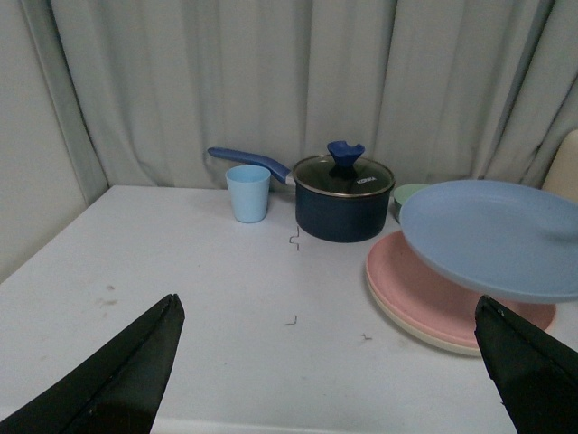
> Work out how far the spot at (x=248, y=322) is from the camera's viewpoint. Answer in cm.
Somewhere near 43.7 cm.
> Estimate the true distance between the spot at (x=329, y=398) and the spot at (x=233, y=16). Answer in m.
~0.533 m
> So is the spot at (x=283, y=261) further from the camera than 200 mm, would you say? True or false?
True
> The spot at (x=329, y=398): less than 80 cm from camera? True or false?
True
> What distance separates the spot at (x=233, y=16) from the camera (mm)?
Approximately 540 mm.
